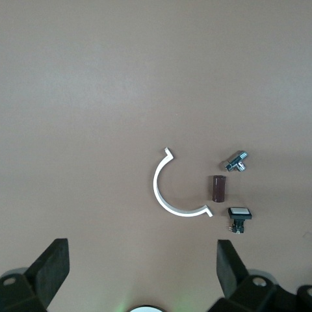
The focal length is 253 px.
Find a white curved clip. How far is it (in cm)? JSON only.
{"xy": [164, 203], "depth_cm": 61.7}
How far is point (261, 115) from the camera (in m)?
0.589
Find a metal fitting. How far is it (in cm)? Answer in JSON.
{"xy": [235, 160], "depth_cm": 59.1}
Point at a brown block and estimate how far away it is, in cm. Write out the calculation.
Position in the image: (218, 187)
Opposite edges: (218, 202), (219, 175)
Size in pixels = sqrt((219 - 218)**2 + (202 - 175)**2) = 27 px
Actual size ~ 6.4 cm
Depth = focal length * actual size / size in pixels = 253 * 6.4 / 27 = 60.0 cm
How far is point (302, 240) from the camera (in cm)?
63.2
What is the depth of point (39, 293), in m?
0.117
